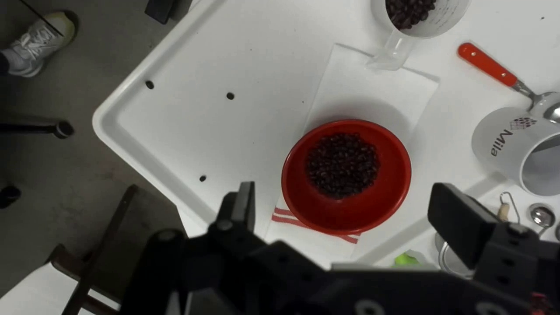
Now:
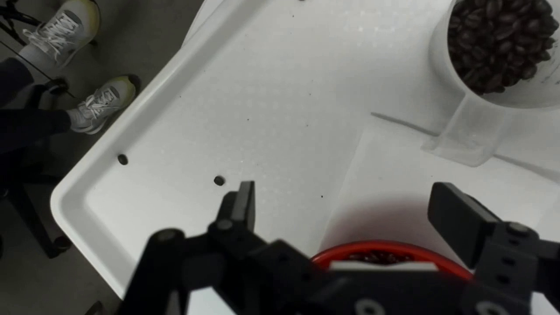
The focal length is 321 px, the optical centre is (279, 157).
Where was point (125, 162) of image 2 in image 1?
[152, 86]
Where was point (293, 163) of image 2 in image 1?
[283, 80]
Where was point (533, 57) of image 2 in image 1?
[426, 7]
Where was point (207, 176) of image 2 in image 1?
[221, 93]
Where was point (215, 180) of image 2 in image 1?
[227, 95]
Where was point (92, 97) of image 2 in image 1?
[26, 35]
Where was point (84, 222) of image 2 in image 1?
[119, 137]
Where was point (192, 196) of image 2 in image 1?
[208, 109]
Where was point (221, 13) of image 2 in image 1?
out of view
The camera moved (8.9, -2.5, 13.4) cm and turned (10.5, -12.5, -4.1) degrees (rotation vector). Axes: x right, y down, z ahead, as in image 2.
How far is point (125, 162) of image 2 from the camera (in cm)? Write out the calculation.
In image 1: (152, 86)
Lens distortion: small
Without the rotation = (152, 86) rotated by (-10.5, 12.5, 4.1) degrees = (233, 143)
Shift in x = 233 − 125 = 108 px
Pixels from centre = 233 − 279 = -46 px
Depth = (focal length × move right − pixels from centre × move ahead) ÷ shift = (321 × 8.9 − (-46) × 13.4) ÷ 108 = (2856.9 − (-616.4)) ÷ 108 = 3473.3 ÷ 108 = 32.2 cm
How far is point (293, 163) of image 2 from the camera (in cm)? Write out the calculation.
In image 1: (283, 80)
Lens distortion: small
Without the rotation = (283, 80) rotated by (-10.5, 12.5, 4.1) degrees = (357, 142)
Shift in x = 357 − 293 = 64 px
Pixels from centre = 357 − 279 = 78 px
Depth = (focal length × move right − pixels from centre × move ahead) ÷ shift = (321 × 8.9 − 78 × 13.4) ÷ 64 = (2856.9 − 1045.2) ÷ 64 = 1811.7 ÷ 64 = 28.3 cm
